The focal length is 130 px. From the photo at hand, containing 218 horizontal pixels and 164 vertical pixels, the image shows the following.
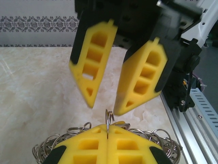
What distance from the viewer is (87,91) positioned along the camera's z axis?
0.323ft

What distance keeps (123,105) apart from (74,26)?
23.80 inches

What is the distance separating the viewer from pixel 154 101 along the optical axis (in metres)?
0.376

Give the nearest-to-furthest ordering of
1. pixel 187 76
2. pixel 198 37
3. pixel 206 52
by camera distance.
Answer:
pixel 198 37 < pixel 187 76 < pixel 206 52

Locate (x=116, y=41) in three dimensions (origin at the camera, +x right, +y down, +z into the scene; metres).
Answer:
(0.011, -0.044, 0.143)

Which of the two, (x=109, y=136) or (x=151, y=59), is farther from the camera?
(x=151, y=59)

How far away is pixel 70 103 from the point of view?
37.2cm

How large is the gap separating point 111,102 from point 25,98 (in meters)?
0.248

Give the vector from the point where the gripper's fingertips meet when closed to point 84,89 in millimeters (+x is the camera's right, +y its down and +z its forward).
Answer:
(-17, -30, 3)

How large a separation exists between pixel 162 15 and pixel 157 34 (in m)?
0.013

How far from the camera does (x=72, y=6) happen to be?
1.836 feet

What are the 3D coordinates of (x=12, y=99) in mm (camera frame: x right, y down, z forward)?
(-271, 46, 380)

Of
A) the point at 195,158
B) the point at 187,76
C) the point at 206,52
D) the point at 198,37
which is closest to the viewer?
the point at 195,158

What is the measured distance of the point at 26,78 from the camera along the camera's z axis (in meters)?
0.446

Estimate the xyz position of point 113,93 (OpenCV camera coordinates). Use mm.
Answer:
(20, 31, 399)

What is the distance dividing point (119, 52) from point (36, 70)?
331 mm

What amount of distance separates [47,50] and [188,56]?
532mm

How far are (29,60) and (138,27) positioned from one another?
0.530 m

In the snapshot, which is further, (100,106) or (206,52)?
(206,52)

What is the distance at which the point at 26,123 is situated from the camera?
12.82 inches

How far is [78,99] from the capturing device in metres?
0.381

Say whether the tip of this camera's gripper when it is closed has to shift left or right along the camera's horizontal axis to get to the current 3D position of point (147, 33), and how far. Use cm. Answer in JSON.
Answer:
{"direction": "right", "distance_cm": 3.1}

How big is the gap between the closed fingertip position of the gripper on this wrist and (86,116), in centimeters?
25.6

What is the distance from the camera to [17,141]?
0.960ft

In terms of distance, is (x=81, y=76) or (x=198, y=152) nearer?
(x=81, y=76)

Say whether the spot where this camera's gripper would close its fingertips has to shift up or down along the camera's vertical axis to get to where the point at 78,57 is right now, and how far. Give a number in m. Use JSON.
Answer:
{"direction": "up", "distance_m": 0.052}

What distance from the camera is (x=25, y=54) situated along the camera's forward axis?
555mm
